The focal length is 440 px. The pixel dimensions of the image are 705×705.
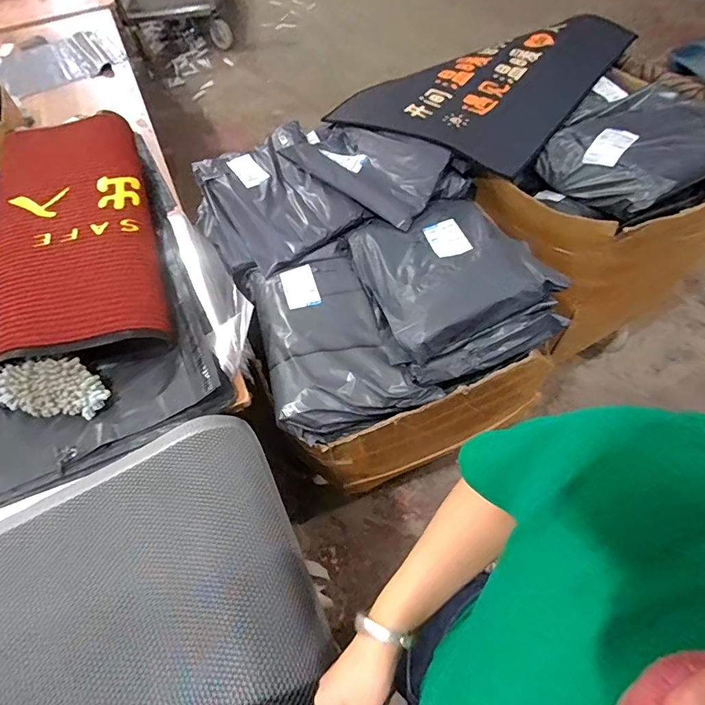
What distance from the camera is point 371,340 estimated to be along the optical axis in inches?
36.93

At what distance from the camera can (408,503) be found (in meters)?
1.42

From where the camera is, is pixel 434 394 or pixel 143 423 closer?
pixel 143 423

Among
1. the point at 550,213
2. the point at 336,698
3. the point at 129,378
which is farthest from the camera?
the point at 550,213

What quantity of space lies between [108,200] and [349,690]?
98.6cm

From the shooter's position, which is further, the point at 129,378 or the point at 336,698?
the point at 129,378

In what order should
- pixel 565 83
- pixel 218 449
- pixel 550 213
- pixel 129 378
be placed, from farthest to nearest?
pixel 565 83 → pixel 550 213 → pixel 129 378 → pixel 218 449

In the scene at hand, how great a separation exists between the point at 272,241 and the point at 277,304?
0.568ft

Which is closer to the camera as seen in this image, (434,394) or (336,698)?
(336,698)

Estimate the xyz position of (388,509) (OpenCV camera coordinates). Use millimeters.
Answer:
(113, 498, 1413)

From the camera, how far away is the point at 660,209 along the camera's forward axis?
1.04 metres

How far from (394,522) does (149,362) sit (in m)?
0.94

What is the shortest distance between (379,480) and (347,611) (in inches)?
17.42

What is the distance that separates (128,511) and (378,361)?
1.708 feet

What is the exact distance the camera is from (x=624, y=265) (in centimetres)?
112.6

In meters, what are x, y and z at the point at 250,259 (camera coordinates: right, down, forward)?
(-0.252, -0.229, 1.069)

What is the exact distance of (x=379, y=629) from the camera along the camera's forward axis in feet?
1.36

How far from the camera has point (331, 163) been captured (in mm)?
1111

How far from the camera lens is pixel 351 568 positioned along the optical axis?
130.8 centimetres

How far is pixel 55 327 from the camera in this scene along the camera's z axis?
29.47 inches

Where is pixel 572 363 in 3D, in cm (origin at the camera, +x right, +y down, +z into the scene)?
(83.4, 4.1, 171.4)

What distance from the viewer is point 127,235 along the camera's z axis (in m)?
0.88

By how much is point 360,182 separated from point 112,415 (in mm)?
775
